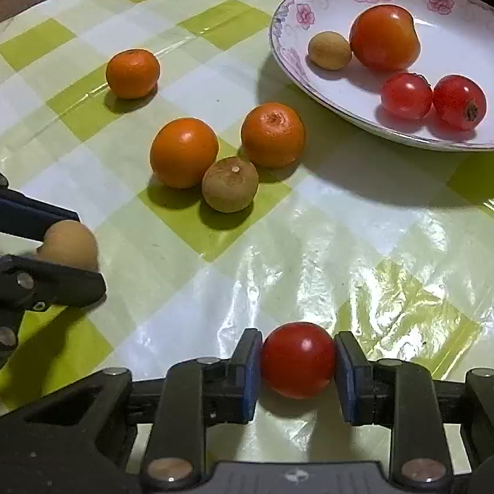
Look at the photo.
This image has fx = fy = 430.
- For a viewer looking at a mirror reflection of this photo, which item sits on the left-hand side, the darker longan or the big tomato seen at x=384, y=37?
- the big tomato
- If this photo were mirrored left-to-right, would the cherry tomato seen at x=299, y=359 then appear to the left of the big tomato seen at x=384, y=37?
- no
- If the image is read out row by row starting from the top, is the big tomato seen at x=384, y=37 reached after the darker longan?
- no
